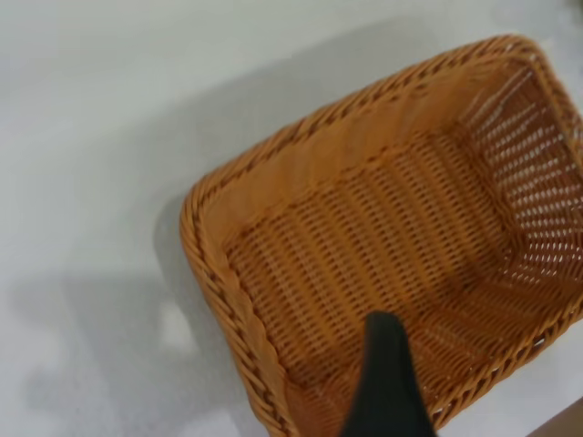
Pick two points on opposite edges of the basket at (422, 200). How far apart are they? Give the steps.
Actual size ≈ 21.2 cm
Edge pixels: (340, 100), (478, 397)
Size in pixels = √((478 − 340)² + (397 − 100)²) = 327 px
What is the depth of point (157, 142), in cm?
40.9
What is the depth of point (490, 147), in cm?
46.4
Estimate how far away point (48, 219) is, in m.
0.38
